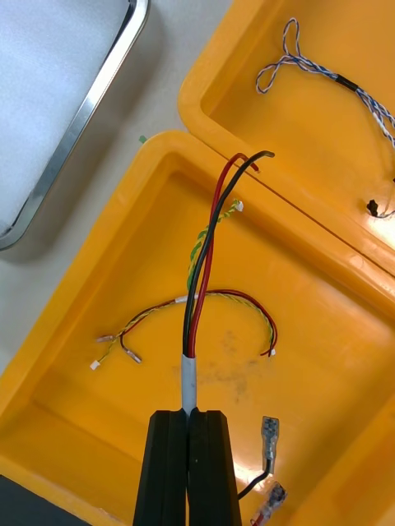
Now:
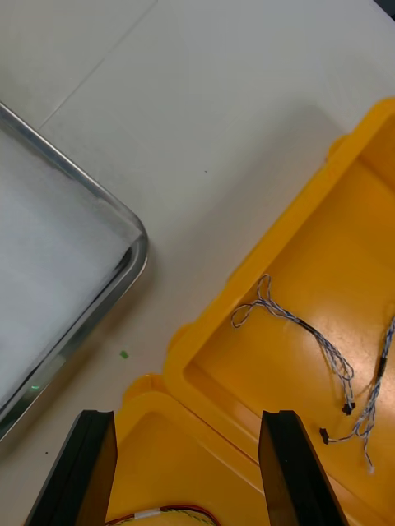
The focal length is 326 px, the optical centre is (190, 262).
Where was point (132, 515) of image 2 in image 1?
[173, 300]
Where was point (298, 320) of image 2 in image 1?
[335, 76]
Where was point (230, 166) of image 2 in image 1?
out of view
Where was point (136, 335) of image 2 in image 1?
[153, 117]
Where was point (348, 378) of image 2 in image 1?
out of view
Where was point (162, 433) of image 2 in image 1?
[193, 218]
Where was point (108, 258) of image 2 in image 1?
[109, 26]
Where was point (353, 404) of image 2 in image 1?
out of view
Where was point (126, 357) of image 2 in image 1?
[146, 142]
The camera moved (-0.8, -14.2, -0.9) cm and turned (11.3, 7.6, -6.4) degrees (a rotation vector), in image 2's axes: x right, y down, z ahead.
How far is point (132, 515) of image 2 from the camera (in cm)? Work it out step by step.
Match in image 1: (173, 300)
Lens distortion: too large to triangulate
Depth by eye ~ 29.2 cm
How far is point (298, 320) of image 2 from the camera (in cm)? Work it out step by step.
Match in image 1: (335, 76)
Lens distortion: small
With the camera's turn undone = (335, 76) rotated by (-11.3, -7.6, 6.4) degrees = (290, 172)
Shift in y = 172 - 320 = -148 px
Pixels from centre = 172 - 262 = -90 px
Depth = (focal length * move down - pixels from centre * move ahead) / shift = (326 * (-14.2) - (-90) * (-0.9)) / (-148) = (-4629.2 - 81) / (-148) = -4710.2 / (-148) = 31.8 cm
